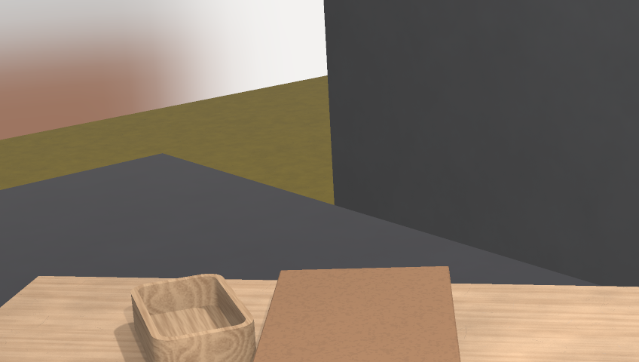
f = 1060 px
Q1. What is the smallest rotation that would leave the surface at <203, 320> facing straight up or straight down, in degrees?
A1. 0

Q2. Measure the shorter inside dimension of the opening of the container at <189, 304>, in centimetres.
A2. 5.6

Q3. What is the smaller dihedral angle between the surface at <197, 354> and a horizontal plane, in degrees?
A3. 90

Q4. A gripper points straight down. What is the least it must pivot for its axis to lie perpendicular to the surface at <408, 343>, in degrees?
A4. 0

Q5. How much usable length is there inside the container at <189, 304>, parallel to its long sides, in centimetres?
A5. 9.5

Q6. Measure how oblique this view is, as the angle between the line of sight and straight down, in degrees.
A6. 74

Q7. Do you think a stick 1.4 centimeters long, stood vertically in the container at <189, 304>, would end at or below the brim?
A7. Yes.

